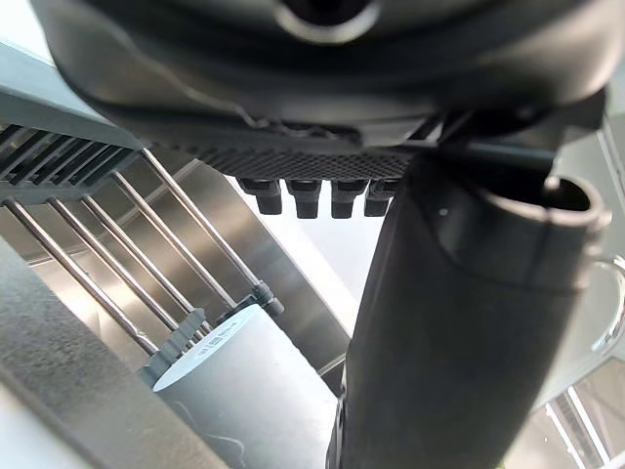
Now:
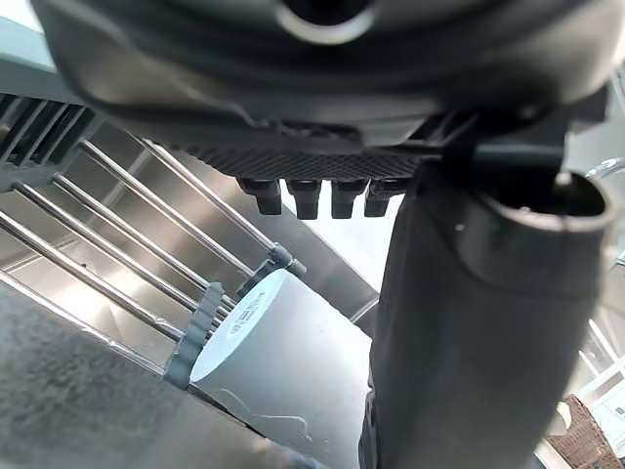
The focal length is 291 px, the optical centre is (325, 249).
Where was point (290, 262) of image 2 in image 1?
[270, 300]
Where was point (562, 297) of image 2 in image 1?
on the gripper
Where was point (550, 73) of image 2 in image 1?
on the gripper
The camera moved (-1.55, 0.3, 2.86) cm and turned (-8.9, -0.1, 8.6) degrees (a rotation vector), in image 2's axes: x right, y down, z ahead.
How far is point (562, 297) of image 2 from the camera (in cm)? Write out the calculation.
Same point in image 1: it moves with the camera, so can't triangulate
Depth ≈ 4.4 cm
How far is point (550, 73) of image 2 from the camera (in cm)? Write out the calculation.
Same point in image 1: it moves with the camera, so can't triangulate
Depth ≈ 4.1 cm
